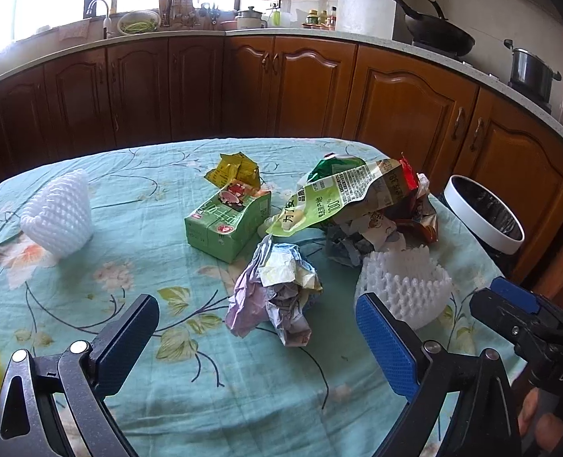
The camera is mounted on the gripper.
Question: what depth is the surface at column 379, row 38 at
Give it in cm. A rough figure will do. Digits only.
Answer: 60

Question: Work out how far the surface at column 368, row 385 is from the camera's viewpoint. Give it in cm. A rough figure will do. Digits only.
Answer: 14

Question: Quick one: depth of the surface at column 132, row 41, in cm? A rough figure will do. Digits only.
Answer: 82

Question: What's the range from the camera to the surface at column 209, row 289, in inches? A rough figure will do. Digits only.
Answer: 7

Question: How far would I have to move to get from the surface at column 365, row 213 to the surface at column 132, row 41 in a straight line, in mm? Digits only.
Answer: 1403

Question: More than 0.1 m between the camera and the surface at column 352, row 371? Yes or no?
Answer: Yes

